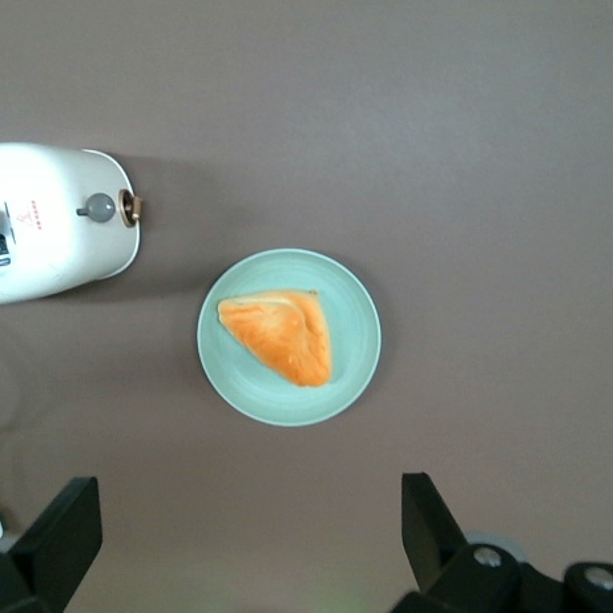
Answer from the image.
Of the button at column 128, row 208 and the toaster at column 57, row 241, which do my fingertips lie closer to? Reply in plain English.
The toaster sits closer.

